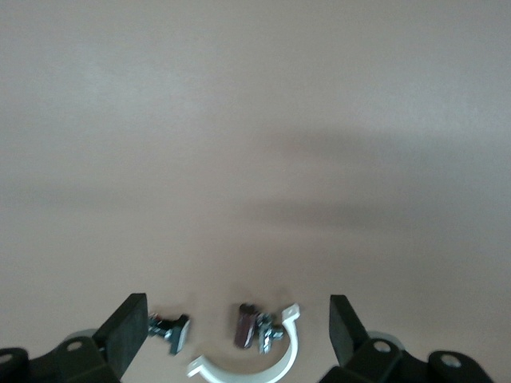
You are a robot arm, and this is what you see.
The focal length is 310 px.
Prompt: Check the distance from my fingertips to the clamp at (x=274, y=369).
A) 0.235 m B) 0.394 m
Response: B

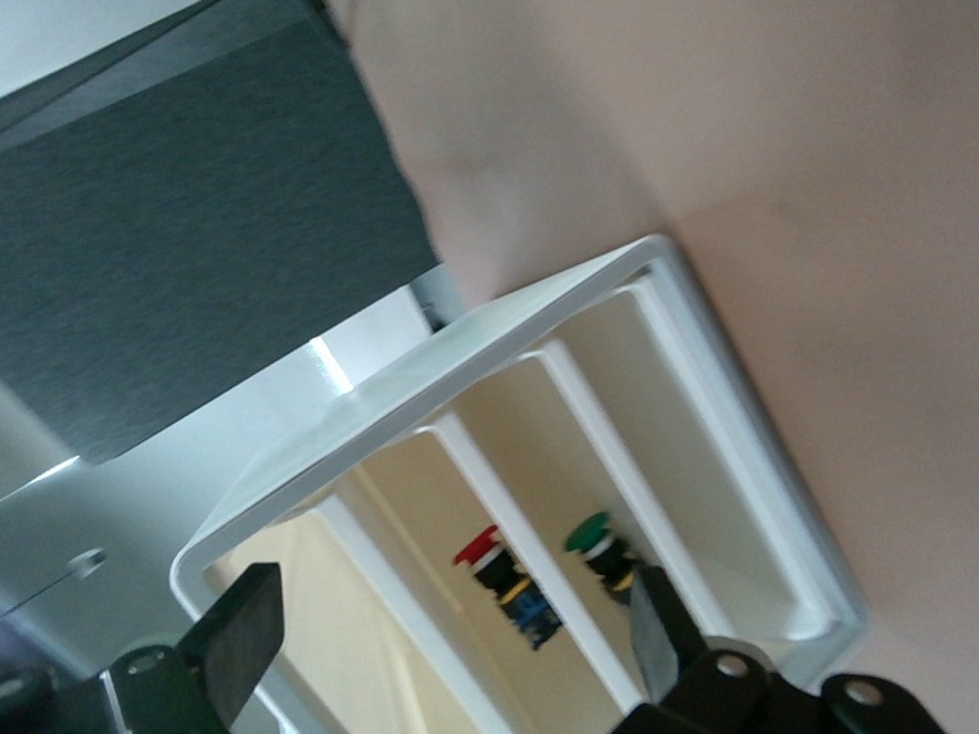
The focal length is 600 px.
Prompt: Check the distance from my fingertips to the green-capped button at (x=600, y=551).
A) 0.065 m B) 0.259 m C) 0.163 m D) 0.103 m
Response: B

